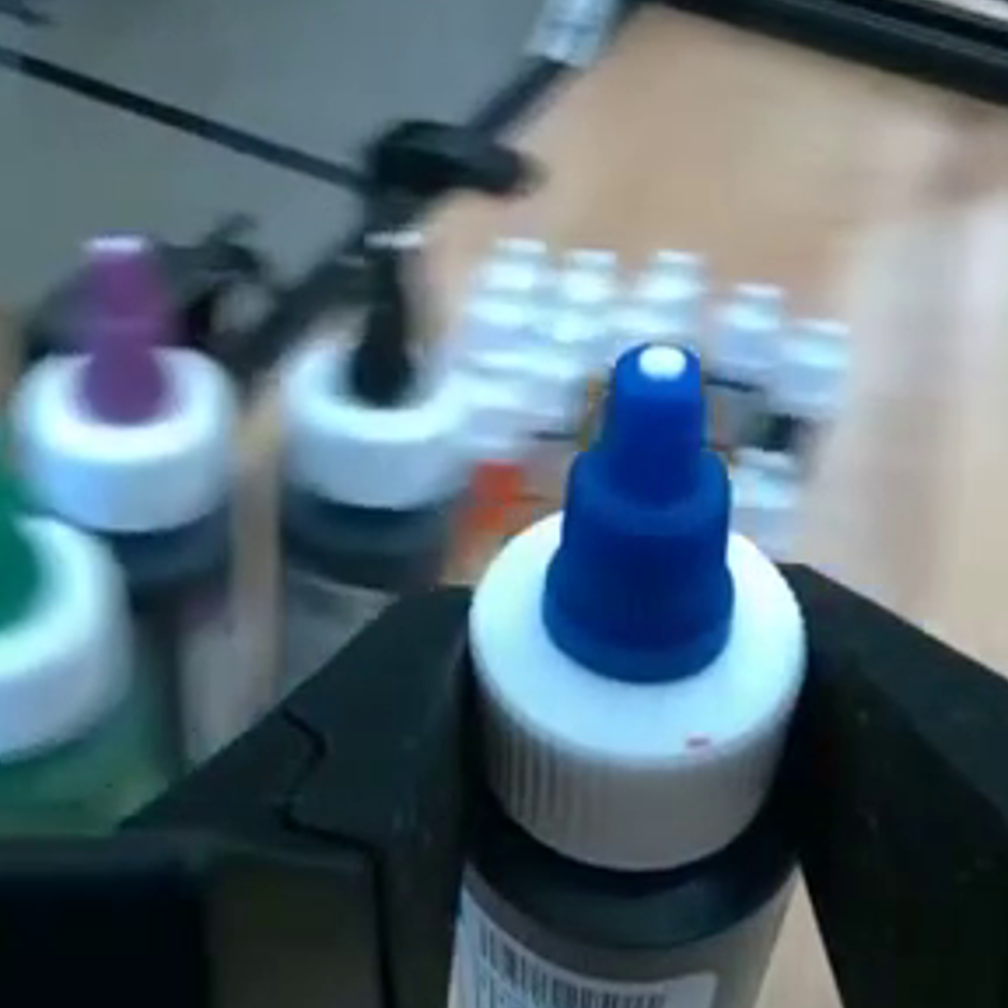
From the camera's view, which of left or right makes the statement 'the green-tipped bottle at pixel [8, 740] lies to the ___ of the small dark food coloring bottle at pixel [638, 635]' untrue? right
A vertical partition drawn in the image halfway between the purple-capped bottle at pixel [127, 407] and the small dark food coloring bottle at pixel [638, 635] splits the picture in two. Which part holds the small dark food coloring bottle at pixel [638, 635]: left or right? right
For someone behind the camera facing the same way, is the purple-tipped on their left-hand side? yes
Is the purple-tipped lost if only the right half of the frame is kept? yes
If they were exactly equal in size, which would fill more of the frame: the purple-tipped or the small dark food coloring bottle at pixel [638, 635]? the small dark food coloring bottle
